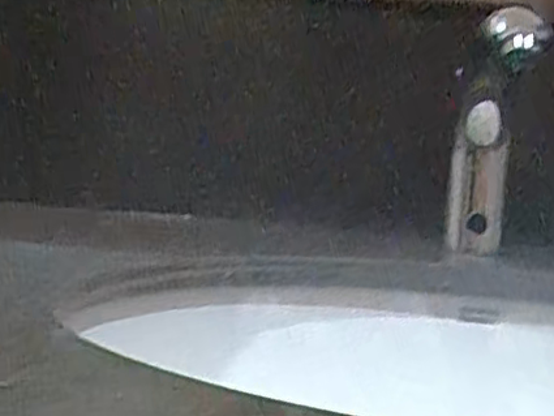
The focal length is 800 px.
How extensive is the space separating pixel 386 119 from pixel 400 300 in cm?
16.6

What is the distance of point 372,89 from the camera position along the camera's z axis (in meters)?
0.612

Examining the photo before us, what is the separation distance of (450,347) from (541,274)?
82mm

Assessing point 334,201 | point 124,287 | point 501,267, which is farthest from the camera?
point 334,201

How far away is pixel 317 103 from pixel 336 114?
29mm

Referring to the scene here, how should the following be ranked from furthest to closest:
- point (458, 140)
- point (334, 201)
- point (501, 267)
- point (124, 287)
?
1. point (334, 201)
2. point (458, 140)
3. point (501, 267)
4. point (124, 287)

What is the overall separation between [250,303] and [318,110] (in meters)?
0.164

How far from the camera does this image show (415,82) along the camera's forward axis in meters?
0.621

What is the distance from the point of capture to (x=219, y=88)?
0.455m

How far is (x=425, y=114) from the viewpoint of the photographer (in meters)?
0.658

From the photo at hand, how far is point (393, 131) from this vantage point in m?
0.666

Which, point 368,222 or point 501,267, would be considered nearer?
point 501,267

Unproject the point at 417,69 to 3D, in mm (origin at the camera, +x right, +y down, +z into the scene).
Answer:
(108, -106, 609)

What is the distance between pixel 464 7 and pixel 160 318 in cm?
31.5

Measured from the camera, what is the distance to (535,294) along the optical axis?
1.780ft

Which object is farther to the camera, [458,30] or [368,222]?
[368,222]

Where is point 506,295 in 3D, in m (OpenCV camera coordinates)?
(0.159, 0.061, 0.549)

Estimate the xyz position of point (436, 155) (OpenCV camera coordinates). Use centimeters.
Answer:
(14.5, -4.7, 72.1)

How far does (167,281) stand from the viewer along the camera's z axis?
50.3 cm

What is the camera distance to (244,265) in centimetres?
51.9

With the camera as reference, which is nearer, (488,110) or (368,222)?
(488,110)

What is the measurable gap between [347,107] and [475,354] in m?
0.211

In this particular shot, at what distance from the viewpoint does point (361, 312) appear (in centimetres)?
56.0
